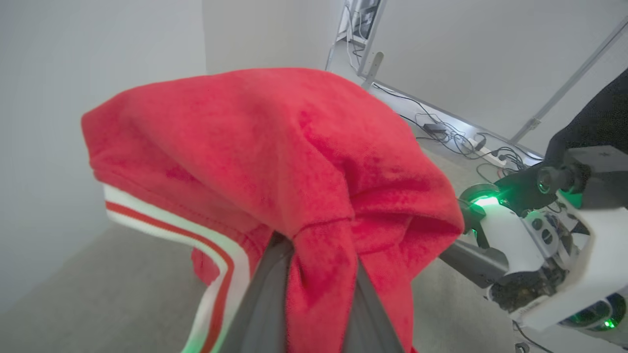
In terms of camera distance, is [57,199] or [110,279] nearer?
[110,279]

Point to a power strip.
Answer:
(491, 158)

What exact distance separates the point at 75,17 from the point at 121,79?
9.7 centimetres

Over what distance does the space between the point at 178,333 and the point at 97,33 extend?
1.276 feet

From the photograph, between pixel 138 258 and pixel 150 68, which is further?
pixel 150 68

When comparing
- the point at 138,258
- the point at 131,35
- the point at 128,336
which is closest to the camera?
the point at 128,336

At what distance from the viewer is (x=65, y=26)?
267mm

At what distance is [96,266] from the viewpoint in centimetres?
24.1

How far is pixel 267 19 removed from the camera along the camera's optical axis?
65.8cm

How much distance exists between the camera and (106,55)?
325 millimetres

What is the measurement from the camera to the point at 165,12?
37.6 centimetres

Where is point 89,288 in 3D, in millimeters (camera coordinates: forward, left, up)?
(223, 219, -98)

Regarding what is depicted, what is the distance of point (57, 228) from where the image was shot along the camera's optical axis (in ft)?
1.194

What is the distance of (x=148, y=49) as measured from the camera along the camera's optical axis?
1.247 feet

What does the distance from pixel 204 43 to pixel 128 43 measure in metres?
0.170

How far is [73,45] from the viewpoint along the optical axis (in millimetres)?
285

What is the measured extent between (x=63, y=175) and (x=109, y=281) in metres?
0.230

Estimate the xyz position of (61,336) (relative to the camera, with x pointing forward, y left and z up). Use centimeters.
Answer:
(19.1, 21.7, -12.7)
